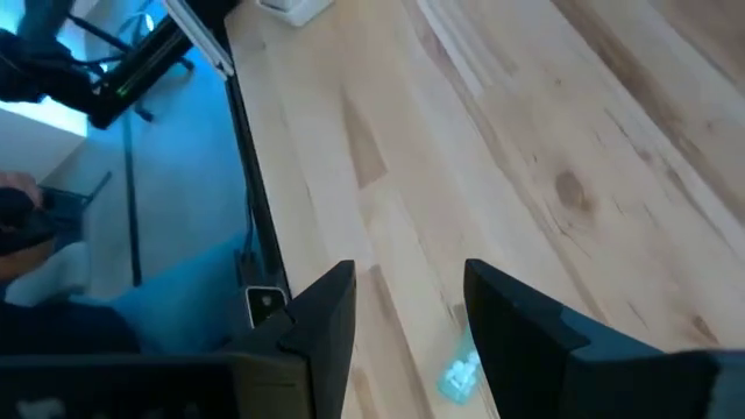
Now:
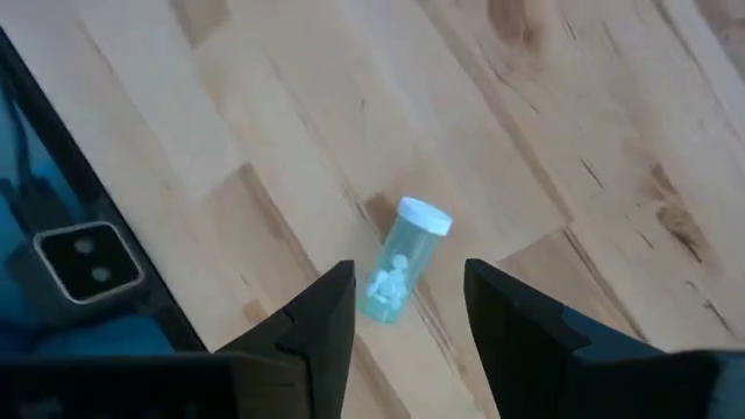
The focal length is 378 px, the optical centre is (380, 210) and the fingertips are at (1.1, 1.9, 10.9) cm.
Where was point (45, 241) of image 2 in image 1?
[249, 291]
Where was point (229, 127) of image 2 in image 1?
[371, 240]
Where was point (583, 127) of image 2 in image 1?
[629, 275]
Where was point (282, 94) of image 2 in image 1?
[409, 224]
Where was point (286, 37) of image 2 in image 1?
[419, 189]
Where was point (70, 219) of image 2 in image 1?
[262, 281]
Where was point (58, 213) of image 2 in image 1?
[257, 276]
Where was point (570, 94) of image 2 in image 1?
[618, 249]
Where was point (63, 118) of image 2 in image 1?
[273, 218]
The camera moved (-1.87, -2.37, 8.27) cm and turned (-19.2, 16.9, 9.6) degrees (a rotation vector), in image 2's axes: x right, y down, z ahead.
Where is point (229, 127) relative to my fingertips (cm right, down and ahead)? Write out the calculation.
Same point in image 1: (371, 240)
Lens distortion: small
With the camera's turn undone = (371, 240) rotated by (19.2, -16.9, -9.6) degrees = (247, 120)
Parallax in x = 247 − 229 = 18 px
Pixels from centre = 247 − 380 = -133 px
Depth = (focal length × move right − pixels from centre × move ahead) ÷ parallax = (378 × (-1.87) − (-133) × 8.27) ÷ 18 = (-706.86 − (-1099.91)) ÷ 18 = 393.05 ÷ 18 = 21.8 cm
Right of the camera = (x − centre x) × depth ÷ focal length = (229 − 380) × 21.8 ÷ 378 = -8.7 cm
Down from the camera = (y − centre y) × depth ÷ focal length = (127 − 210) × 21.8 ÷ 378 = -4.8 cm
From the fingertips = (right, down, depth) − fingertips = (-8.7, -4.8, 21.8) − (1.1, 1.9, 10.9) = (-9.8, -6.7, 10.9) cm
Between the fingers? no
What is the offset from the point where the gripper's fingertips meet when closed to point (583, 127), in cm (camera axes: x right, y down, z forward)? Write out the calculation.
Same point in image 1: (629, 275)
Lens distortion: small
With the camera's turn undone = (629, 275) rotated by (19.2, -16.9, -9.6) degrees = (490, 118)
Parallax in x = 490 − 583 = -93 px
Pixels from centre = 490 − 380 = 110 px
Depth = (focal length × move right − pixels from centre × move ahead) ÷ parallax = (378 × (-1.87) − 110 × 8.27) ÷ (-93) = (-706.86 − 909.7) ÷ (-93) = -1616.56 ÷ (-93) = 17.4 cm
Right of the camera = (x − centre x) × depth ÷ focal length = (583 − 380) × 17.4 ÷ 378 = 9.3 cm
Down from the camera = (y − centre y) × depth ÷ focal length = (127 − 210) × 17.4 ÷ 378 = -3.8 cm
From the fingertips = (right, down, depth) − fingertips = (9.3, -3.8, 17.4) − (1.1, 1.9, 10.9) = (8.2, -5.7, 6.5) cm
Between the fingers? no
